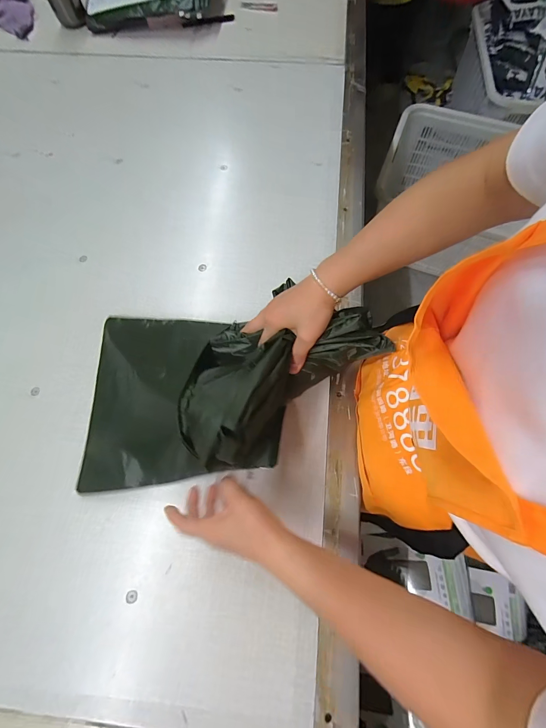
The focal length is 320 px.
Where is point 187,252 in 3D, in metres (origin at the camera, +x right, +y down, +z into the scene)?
(-0.157, -0.208, 0.570)

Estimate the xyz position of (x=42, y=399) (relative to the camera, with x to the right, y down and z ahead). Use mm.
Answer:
(-356, 50, 504)

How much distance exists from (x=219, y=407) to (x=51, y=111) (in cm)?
83.6

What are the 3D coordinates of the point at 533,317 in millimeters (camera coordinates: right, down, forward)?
(145, -27, 172)

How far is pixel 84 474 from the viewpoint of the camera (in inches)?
18.14

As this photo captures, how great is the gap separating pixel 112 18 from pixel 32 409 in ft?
3.214

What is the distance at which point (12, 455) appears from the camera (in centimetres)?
47.8

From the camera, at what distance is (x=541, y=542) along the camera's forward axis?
158 millimetres

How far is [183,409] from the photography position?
1.209 feet

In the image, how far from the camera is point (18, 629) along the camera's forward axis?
42.0cm

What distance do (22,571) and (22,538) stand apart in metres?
0.037

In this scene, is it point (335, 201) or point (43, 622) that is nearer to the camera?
point (43, 622)

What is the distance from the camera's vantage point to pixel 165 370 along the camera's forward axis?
42.5cm

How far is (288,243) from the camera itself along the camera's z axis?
57.1cm

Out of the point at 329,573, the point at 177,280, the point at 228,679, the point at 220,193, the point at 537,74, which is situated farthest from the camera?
the point at 537,74

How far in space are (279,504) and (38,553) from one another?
320 mm

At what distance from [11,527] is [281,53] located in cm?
106.0

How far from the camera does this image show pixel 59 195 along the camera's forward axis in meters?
0.583

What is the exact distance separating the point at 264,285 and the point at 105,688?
1.852ft

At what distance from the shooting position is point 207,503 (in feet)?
1.293

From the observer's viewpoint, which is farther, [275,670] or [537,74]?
[537,74]

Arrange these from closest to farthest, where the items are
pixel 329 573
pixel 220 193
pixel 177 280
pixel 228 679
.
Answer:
pixel 329 573
pixel 228 679
pixel 177 280
pixel 220 193
